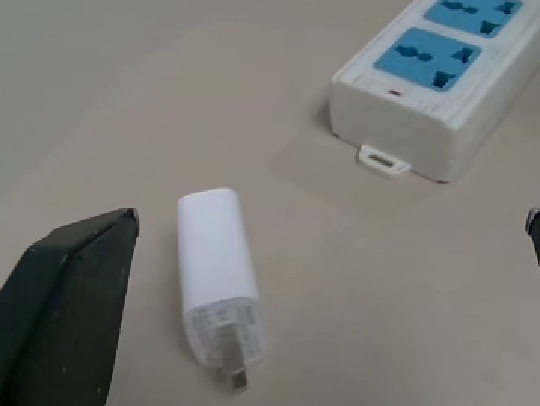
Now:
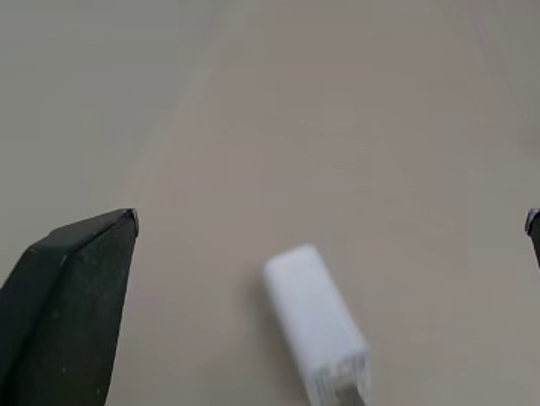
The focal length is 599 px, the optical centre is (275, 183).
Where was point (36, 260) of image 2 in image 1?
on the gripper
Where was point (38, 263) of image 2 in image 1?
on the gripper
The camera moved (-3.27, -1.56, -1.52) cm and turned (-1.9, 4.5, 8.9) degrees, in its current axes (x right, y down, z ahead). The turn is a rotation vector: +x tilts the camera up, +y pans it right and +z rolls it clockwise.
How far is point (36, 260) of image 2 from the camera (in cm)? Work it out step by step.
Same point in image 1: it moves with the camera, so can't triangulate
Depth ≈ 7.4 cm
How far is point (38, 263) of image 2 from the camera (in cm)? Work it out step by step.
Same point in image 1: it moves with the camera, so can't triangulate
Depth ≈ 7.3 cm
